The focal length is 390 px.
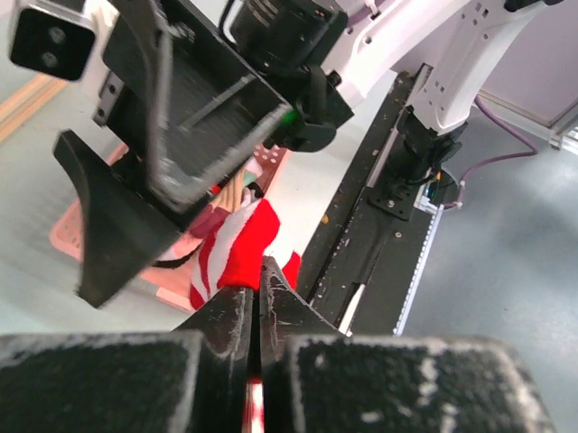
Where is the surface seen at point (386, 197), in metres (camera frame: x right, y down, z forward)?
(0.156, -0.031, 0.643)

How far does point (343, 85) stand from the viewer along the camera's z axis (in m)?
0.320

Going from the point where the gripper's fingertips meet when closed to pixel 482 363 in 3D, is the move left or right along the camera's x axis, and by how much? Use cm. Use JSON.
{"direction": "right", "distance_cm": 2.8}

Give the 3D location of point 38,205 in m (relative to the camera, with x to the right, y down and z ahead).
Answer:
(-0.354, -0.016, 0.521)

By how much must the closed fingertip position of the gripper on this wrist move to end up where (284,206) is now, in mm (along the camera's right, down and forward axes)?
(5, -35, 459)

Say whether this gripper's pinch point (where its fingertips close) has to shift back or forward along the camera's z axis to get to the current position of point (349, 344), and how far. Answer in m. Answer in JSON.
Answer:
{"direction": "back", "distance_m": 0.115}

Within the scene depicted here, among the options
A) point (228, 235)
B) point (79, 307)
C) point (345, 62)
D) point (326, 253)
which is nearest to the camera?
point (228, 235)

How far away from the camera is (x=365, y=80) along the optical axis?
0.330 m

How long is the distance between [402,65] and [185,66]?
0.800 meters

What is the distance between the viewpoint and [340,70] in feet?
1.032

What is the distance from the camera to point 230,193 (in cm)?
51.1

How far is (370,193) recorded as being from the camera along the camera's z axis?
644 millimetres

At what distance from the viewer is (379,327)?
1.769 ft

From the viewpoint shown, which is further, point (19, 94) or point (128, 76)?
point (19, 94)

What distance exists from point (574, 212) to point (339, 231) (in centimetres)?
45.1

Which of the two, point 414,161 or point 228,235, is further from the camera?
point 414,161

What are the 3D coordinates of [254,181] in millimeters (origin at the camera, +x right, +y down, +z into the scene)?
(-52, -51, 569)

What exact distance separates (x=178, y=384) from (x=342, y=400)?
1.3 cm

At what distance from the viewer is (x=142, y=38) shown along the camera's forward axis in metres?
0.172

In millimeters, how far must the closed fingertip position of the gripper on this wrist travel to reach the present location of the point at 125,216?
113

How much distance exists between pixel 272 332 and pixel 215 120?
4.47 inches

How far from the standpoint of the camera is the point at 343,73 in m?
0.315

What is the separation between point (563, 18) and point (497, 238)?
0.395 m

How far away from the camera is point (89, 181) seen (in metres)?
0.221

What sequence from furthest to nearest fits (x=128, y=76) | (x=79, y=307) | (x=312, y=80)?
(x=79, y=307) → (x=312, y=80) → (x=128, y=76)

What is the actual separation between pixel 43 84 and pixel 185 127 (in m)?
0.585

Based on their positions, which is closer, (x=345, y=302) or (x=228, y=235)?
(x=228, y=235)
